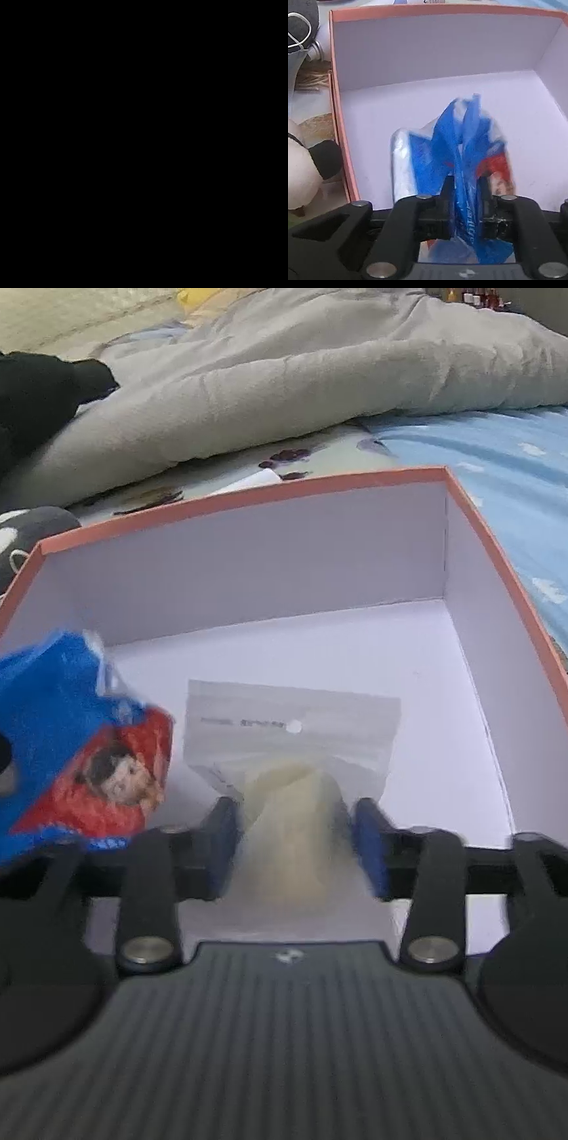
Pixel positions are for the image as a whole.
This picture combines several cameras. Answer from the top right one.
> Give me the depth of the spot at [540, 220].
about 8.5 centimetres
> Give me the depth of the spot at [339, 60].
about 29.9 centimetres
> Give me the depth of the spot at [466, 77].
about 39.4 centimetres
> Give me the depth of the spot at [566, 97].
about 37.8 centimetres
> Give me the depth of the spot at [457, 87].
about 38.3 centimetres
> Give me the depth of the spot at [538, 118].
about 38.1 centimetres
